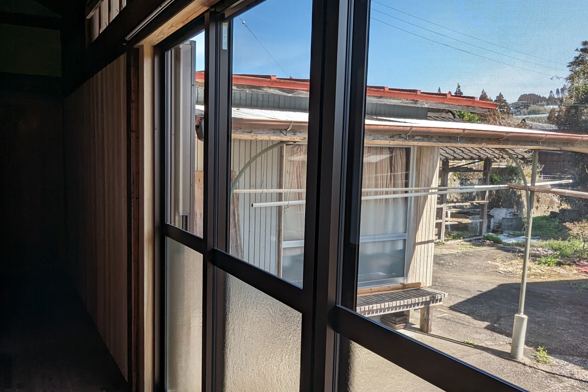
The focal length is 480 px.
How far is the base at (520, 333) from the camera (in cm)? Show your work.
Opposite edges: (521, 313), (516, 359)
Physical size ≈ 42.0 cm
Size in pixels = sqrt((521 - 516)^2 + (359 - 313)^2) = 46 px
Distance = focal length * physical size / size in pixels = 480 * 42.0 / 46 = 438.3 cm
